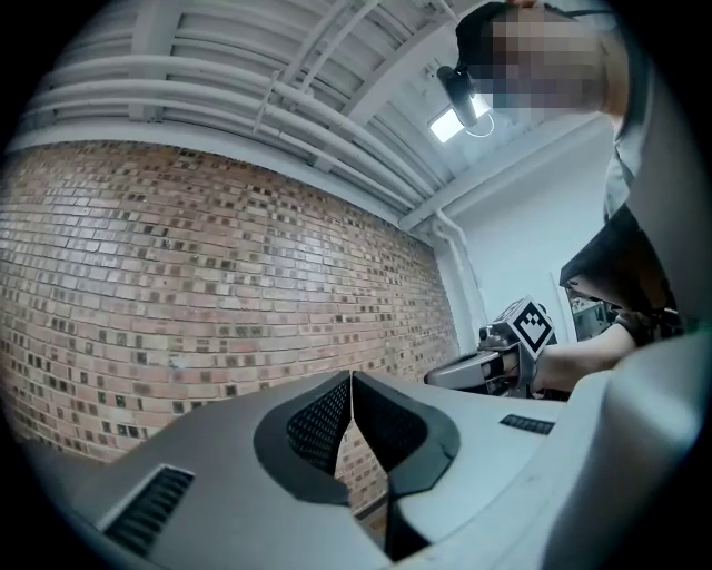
Q: what depth is the point at [272, 150] at
Give it in meters.
A: 1.06 meters
Q: what depth is the point at [405, 337] at
Give it in meters.
A: 1.29 meters
Q: what depth is the point at [317, 220] at
Give it in meters.
A: 1.12 meters
Q: what depth is the point at [240, 365] at
Give it in meters.
A: 0.58 meters
Q: what depth is the point at [418, 304] at
Give it in meters.
A: 1.59 meters
Q: what depth is the point at [432, 163] at
Give it in meters.
A: 1.64 meters
Q: What's the camera's distance to the point at [477, 301], in meters?
A: 1.66 meters
